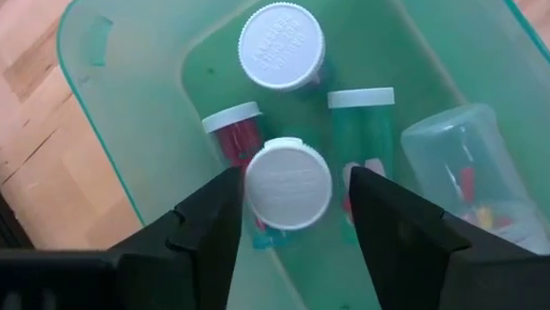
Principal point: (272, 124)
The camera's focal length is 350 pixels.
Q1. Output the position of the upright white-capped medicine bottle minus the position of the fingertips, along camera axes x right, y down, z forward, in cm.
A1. (-0.4, 0.1, 0.1)

